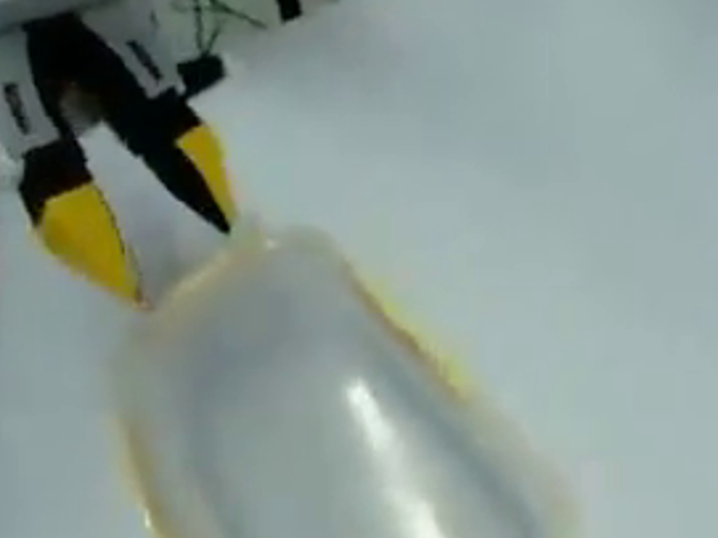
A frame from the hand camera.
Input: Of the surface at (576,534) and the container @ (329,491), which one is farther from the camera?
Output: The container @ (329,491)
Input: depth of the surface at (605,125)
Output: 0.357 m
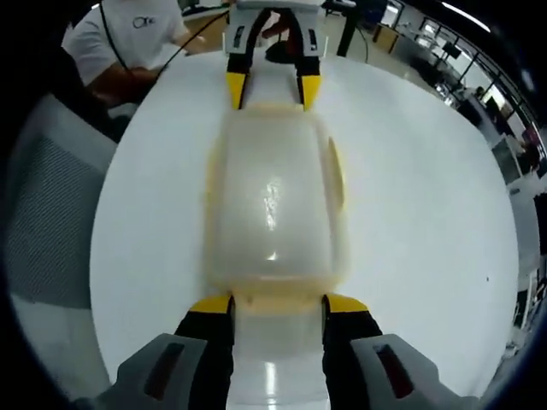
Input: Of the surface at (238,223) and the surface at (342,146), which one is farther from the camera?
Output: The surface at (342,146)
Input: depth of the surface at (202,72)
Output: 0.220 m
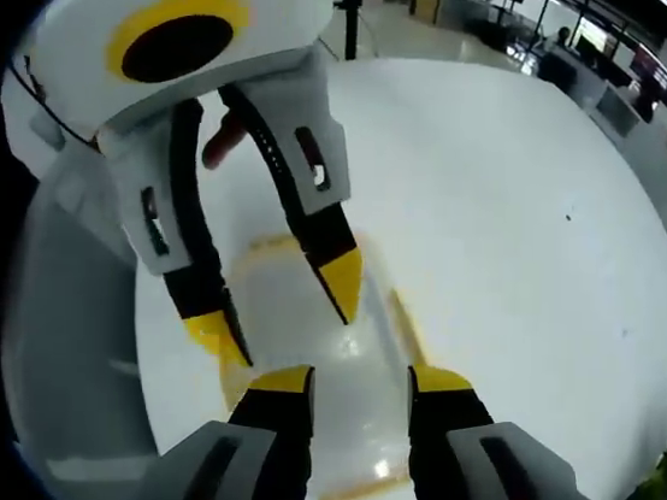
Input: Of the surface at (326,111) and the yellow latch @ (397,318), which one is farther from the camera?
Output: The yellow latch @ (397,318)
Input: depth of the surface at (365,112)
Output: 0.354 m
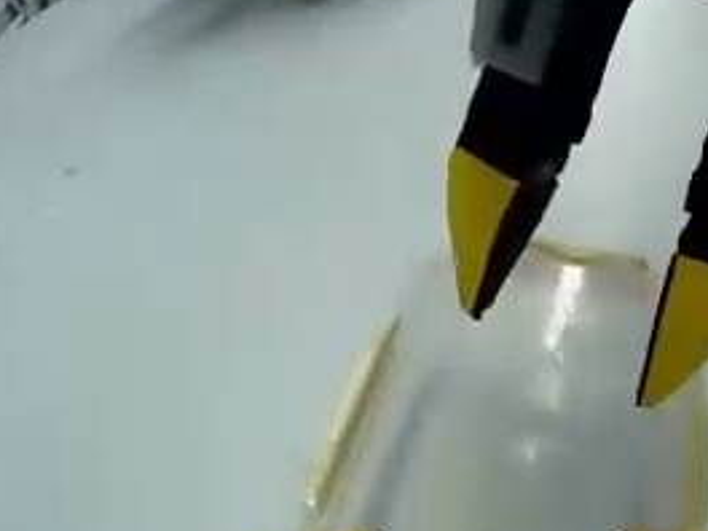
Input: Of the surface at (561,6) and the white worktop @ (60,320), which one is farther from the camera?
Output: The white worktop @ (60,320)
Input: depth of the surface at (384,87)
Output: 0.446 m
